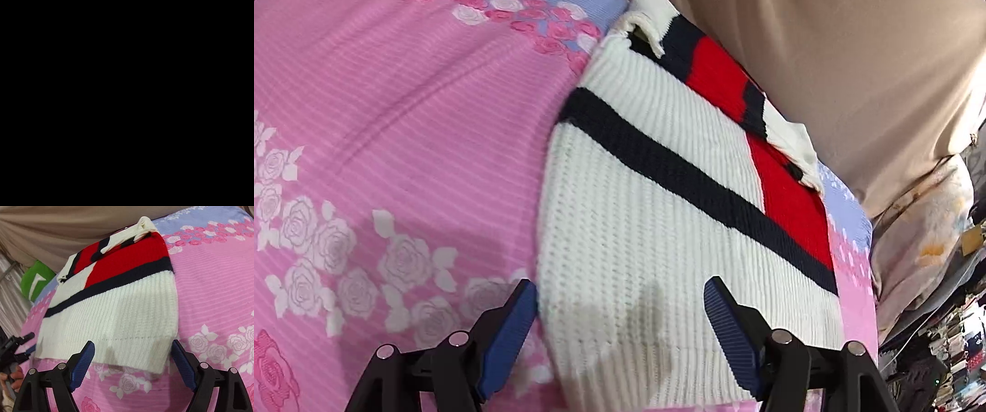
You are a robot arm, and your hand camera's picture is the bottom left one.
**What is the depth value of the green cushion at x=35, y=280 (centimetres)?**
~68.4 cm.

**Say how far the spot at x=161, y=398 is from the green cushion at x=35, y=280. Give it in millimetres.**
~1007 mm.

